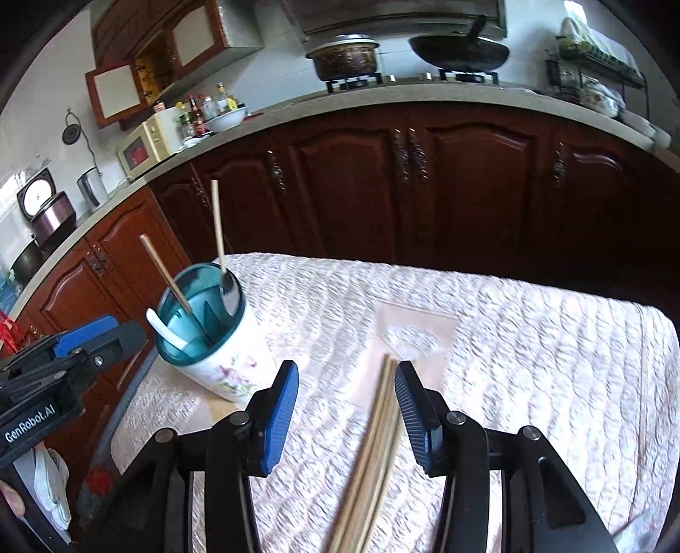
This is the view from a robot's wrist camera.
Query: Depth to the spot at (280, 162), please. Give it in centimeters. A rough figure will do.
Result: about 74 cm
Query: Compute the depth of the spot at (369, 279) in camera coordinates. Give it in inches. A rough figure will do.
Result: about 13 in
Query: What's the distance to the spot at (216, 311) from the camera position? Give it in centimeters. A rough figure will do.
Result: about 30 cm
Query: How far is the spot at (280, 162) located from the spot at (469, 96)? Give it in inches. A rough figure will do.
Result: about 23 in
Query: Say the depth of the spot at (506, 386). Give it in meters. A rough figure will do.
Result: about 0.24 m
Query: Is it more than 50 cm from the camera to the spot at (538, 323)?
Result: no
